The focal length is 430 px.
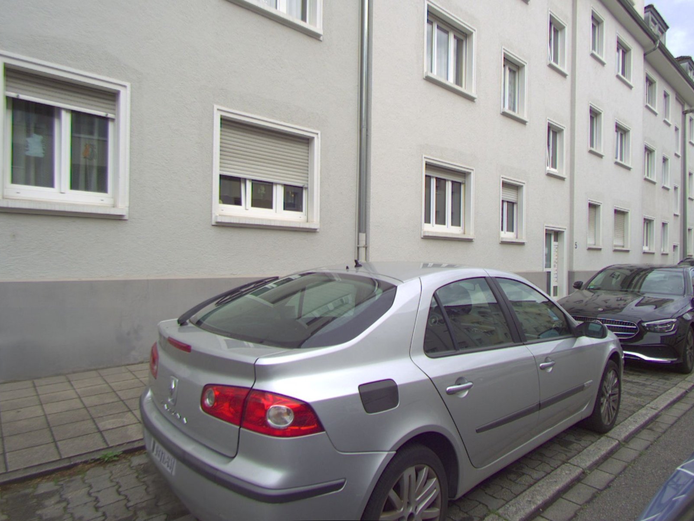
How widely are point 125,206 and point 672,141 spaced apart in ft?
83.0

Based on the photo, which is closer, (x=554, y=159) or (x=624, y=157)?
(x=554, y=159)

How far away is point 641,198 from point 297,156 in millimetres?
16640

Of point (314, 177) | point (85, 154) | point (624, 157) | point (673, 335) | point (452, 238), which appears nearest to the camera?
point (85, 154)

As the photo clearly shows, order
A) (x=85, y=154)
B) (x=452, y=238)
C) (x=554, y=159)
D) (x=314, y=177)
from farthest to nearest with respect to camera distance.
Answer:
(x=554, y=159), (x=452, y=238), (x=314, y=177), (x=85, y=154)

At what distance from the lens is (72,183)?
5143 mm

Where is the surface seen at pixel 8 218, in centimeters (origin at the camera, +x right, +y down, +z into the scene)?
(-357, -42, 450)

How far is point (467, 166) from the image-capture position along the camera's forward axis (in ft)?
31.6

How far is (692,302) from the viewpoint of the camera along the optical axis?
6.31 metres

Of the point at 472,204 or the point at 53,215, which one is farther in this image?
the point at 472,204

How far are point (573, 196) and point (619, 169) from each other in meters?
4.03

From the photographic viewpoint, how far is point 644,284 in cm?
817

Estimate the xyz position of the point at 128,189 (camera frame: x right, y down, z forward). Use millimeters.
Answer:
(-2681, -837, 5252)

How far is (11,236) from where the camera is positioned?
453cm

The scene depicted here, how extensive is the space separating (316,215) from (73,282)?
361 centimetres

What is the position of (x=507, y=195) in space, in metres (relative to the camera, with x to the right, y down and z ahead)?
(4.10, -1.60, 11.02)

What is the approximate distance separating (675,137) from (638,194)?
7491mm

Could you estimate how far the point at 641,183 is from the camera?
57.5 ft

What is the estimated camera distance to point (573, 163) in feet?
44.1

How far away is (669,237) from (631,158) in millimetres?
7223

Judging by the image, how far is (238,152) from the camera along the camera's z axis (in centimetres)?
636

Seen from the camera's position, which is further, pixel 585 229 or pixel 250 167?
pixel 585 229

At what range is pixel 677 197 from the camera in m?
23.2
